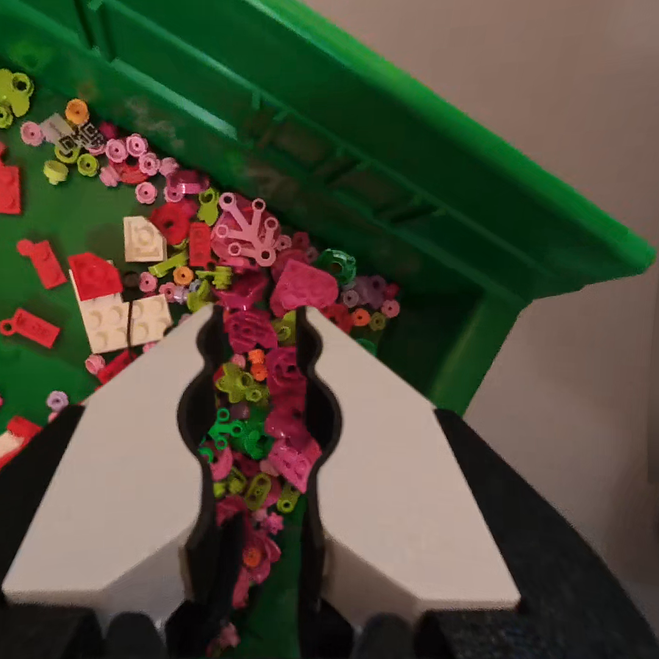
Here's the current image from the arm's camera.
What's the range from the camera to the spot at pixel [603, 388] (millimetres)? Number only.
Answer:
252
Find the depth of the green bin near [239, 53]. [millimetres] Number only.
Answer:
107
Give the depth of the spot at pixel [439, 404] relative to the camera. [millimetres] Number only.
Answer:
170
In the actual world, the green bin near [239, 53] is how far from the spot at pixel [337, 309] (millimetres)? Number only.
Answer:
109
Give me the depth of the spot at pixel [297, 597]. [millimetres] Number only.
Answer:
173
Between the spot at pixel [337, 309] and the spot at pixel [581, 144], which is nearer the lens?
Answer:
spot at pixel [337, 309]
